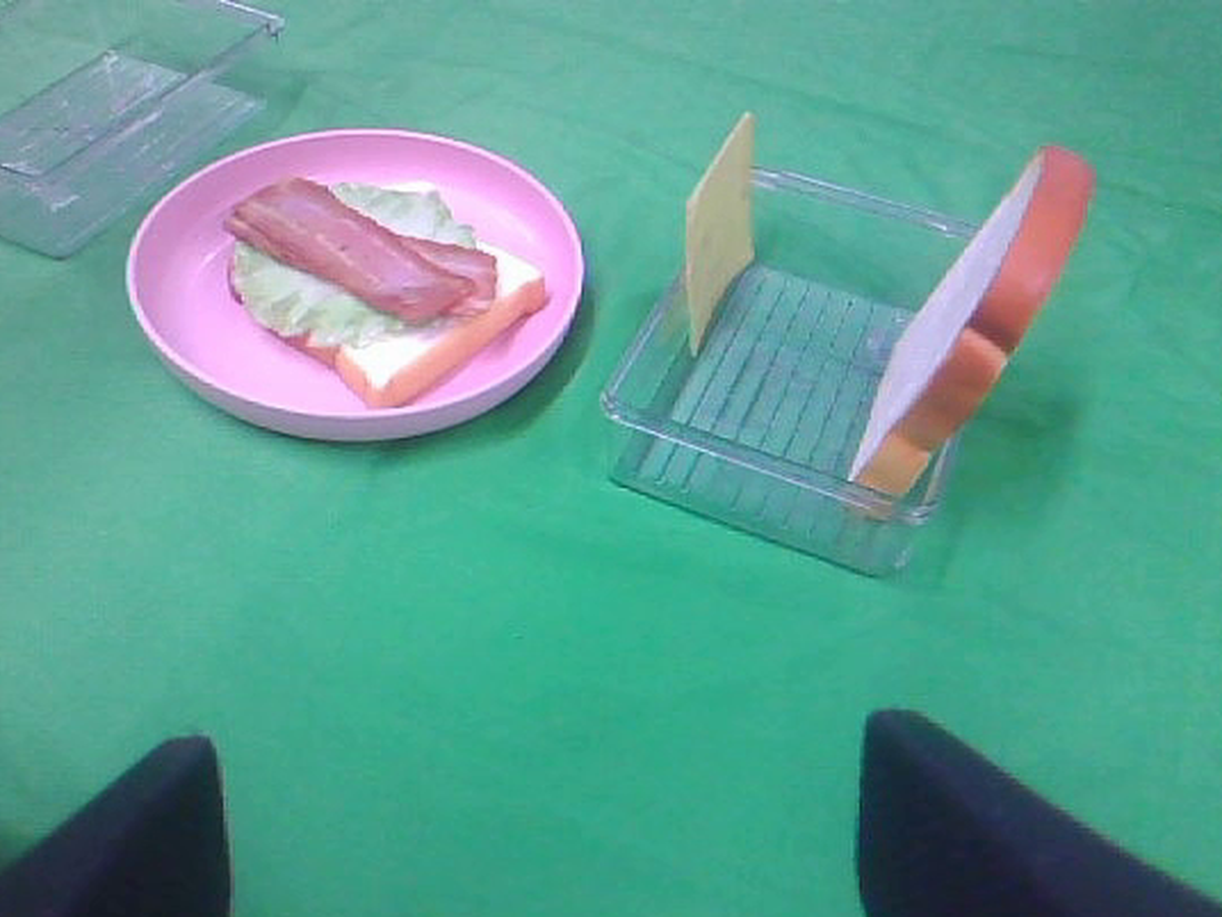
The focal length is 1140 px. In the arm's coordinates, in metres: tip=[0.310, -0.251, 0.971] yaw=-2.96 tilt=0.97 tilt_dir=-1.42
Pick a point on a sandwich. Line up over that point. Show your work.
Sandwich: at (361, 274)
Spot straight below the gripper: below the image
Error right in the image ~ -0.056 m
Error up in the image ~ 0.333 m
Image right, in the arm's axes = (cos(yaw), sin(yaw)) = (cos(-2.96), sin(-2.96)) = (-0.984, -0.181)
Image up, in the arm's axes = (-sin(yaw), cos(yaw)) = (0.181, -0.984)
Move = error right * image right + error up * image up = -0.056 * (-0.984, -0.181) + 0.333 * (0.181, -0.984) = (0.115, -0.318) m
Target = tip + move = (0.310, -0.251) + (0.115, -0.318) = (0.425, -0.569) m
Distance to move = sqrt(0.115**2 + (-0.318)**2) = 0.338 m
Lined up before moving (within 0.02 m)? 0.338 >= 0.02, so no
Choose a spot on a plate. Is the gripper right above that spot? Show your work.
Plate: at (235, 363)
Spot straight below the gripper: below the image
Error right in the image ~ -0.110 m
Error up in the image ~ 0.299 m
Image right, in the arm's axes = (cos(yaw), sin(yaw)) = (cos(-2.96), sin(-2.96)) = (-0.984, -0.181)
Image up, in the arm's axes = (-sin(yaw), cos(yaw)) = (0.181, -0.984)
Move = error right * image right + error up * image up = -0.110 * (-0.984, -0.181) + 0.299 * (0.181, -0.984) = (0.162, -0.274) m
Target = tip + move = (0.310, -0.251) + (0.162, -0.274) = (0.472, -0.525) m
Distance to move = sqrt(0.162**2 + (-0.274)**2) = 0.318 m
Lined up (within 0.02 m)? 0.318 >= 0.02, so no
